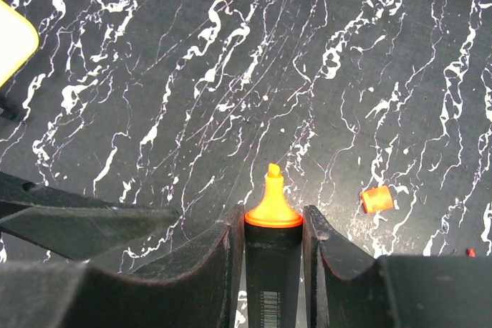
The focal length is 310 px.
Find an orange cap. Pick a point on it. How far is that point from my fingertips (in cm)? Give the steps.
Where the fingertips would meet: at (273, 212), depth: about 14.9 cm
Orange cap: at (377, 198), depth: about 36.0 cm
Forward = object depth - fingertip depth = 36.0 - 14.9 = 21.1 cm
Right of the fingertips: about 10.9 cm
Down from the fingertips: about 1.0 cm
Distance = sqrt(forward^2 + right^2 + down^2) = sqrt(21.1^2 + 10.9^2 + 1.0^2) = 23.8 cm
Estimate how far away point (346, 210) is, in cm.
37.4
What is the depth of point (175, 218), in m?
0.209
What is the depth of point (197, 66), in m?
0.409
